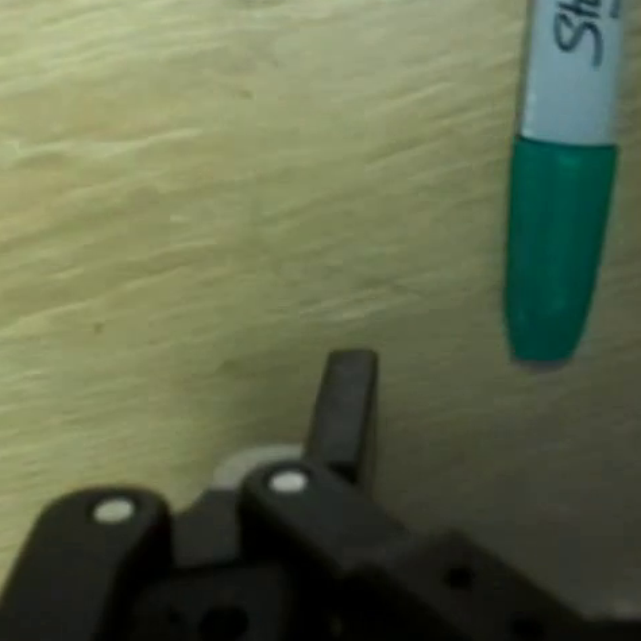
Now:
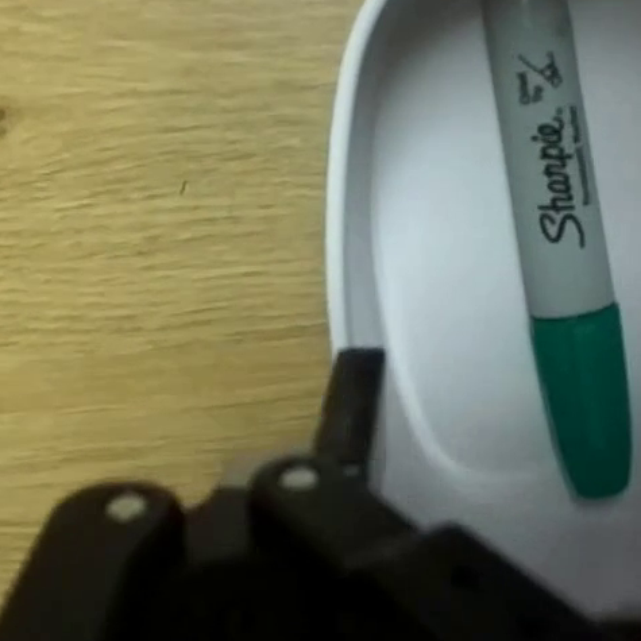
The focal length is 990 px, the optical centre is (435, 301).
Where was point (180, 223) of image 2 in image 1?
out of view
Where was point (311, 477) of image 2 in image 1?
on the gripper
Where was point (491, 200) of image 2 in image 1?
out of view
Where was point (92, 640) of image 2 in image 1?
on the gripper
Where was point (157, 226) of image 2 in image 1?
out of view
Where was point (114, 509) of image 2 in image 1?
on the gripper
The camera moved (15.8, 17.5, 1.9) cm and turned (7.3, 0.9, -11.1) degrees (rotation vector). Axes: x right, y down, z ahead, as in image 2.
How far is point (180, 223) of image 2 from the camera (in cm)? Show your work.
Same point in image 1: out of view, so can't triangulate
Depth ≈ 25.5 cm
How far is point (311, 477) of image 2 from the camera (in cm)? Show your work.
Same point in image 1: it moves with the camera, so can't triangulate
Depth ≈ 12.3 cm
